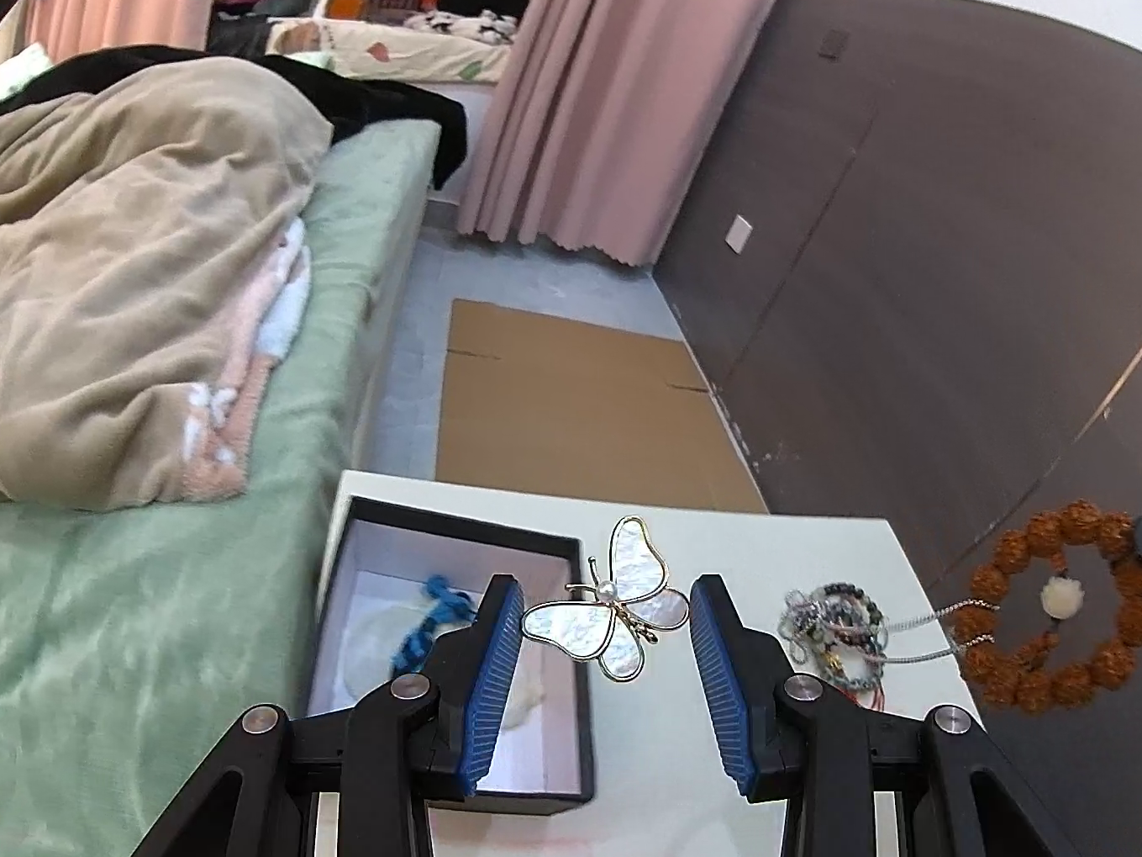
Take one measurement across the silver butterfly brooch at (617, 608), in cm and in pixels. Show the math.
Physical size ≈ 3.4 cm
Endpoints: (570, 655), (665, 562)
Apparent size = sqrt((665 - 570)^2 + (655 - 562)^2) = 133 px
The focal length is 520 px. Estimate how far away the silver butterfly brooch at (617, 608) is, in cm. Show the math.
Depth = focal length * physical size / apparent size = 520 * 3.4 / 133 = 13.3 cm
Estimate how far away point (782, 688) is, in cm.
7.4
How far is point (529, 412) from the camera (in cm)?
106.5
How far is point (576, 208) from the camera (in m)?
1.501
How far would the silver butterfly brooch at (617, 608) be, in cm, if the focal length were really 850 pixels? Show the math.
Depth = focal length * physical size / apparent size = 850 * 3.4 / 133 = 21.7 cm
